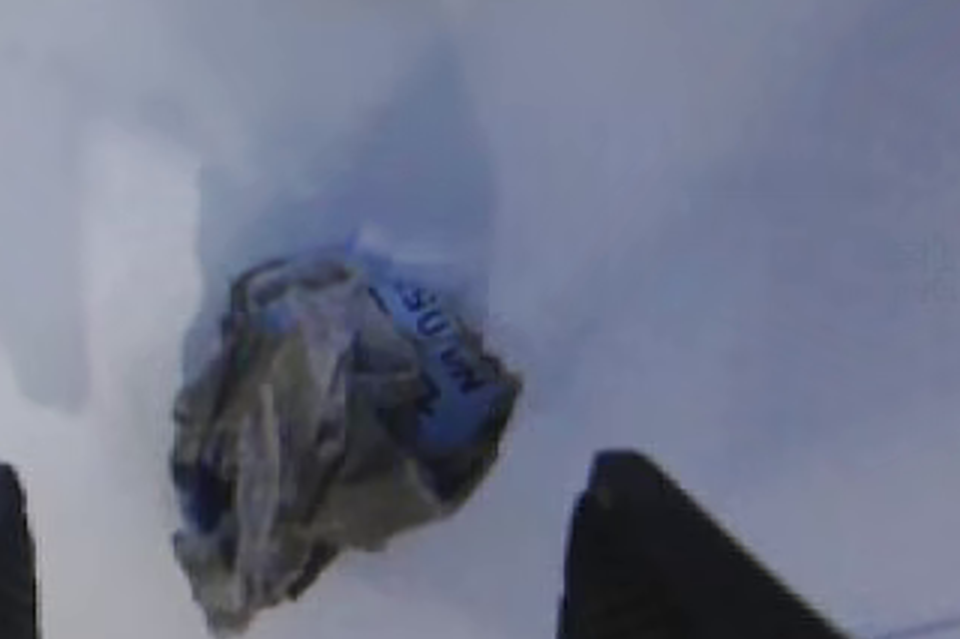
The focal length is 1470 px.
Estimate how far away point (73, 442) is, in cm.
14.3
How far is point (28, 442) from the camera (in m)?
0.144
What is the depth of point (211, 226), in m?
0.133
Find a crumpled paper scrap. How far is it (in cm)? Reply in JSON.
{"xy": [328, 433], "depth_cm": 12.6}
